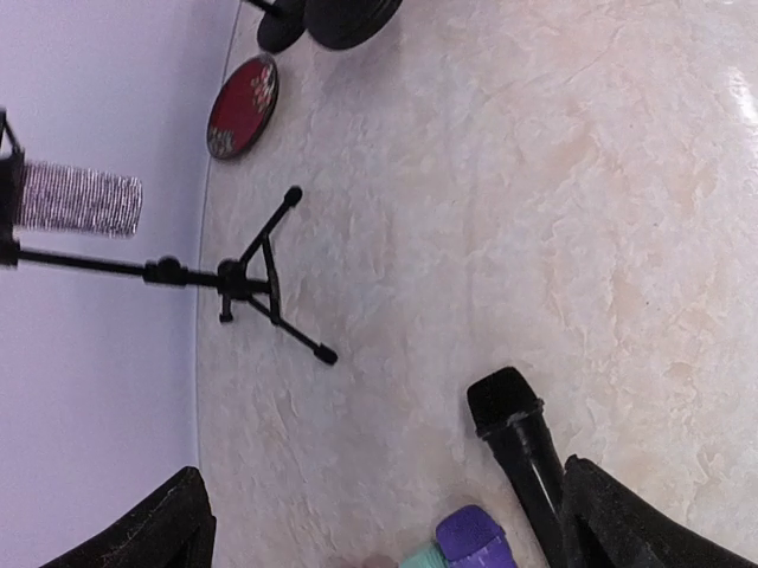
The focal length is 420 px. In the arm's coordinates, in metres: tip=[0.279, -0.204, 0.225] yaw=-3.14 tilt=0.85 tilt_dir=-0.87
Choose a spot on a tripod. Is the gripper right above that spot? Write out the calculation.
Tripod: pixel (230, 281)
Going straight down, the gripper lands at: (569, 392)
Offset right in the image: about -0.280 m
Offset up in the image: about 0.102 m
Image right, in the arm's axes = (cos(yaw), sin(yaw)) = (cos(-3.14), sin(-3.14)) = (-1.000, -0.002)
Image up, in the arm's axes = (-sin(yaw), cos(yaw)) = (0.002, -1.000)
Move = offset right * image right + offset up * image up = -0.280 * (-1.000, -0.002) + 0.102 * (0.002, -1.000) = (0.280, -0.101) m
New position = tip + move = (0.279, -0.204) + (0.280, -0.101) = (0.559, -0.305) m
Length of the move = sqrt(0.280^2 + (-0.101)^2) = 0.298 m
Lined up (within 0.02 m)? 0.298 >= 0.02, so no
